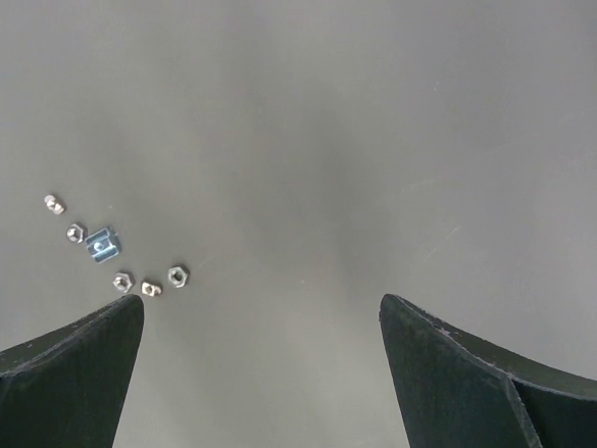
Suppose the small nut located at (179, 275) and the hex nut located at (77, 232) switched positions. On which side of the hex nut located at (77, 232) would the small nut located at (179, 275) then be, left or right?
left
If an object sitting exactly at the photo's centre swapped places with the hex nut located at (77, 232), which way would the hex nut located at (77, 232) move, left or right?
right
